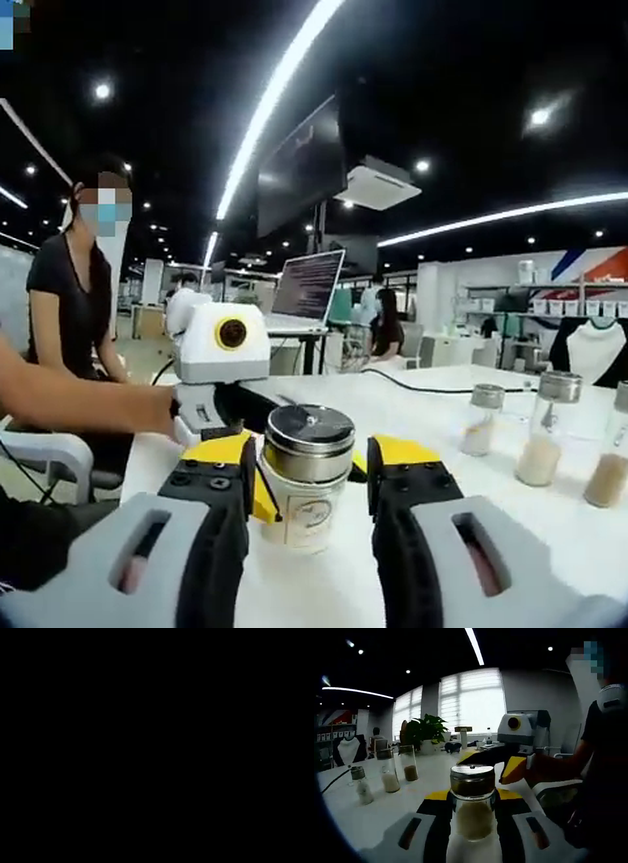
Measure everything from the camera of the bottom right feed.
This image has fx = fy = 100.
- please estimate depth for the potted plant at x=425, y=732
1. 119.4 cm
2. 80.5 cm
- 2.
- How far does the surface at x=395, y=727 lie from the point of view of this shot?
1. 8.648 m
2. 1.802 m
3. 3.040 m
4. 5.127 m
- 3.
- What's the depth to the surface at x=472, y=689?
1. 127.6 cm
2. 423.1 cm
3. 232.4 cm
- 3.
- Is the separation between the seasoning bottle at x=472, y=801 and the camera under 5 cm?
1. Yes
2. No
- 2.
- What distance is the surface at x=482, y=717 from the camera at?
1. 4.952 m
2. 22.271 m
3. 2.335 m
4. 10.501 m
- 3.
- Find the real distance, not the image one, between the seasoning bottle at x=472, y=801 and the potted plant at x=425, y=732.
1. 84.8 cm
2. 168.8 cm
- 1.
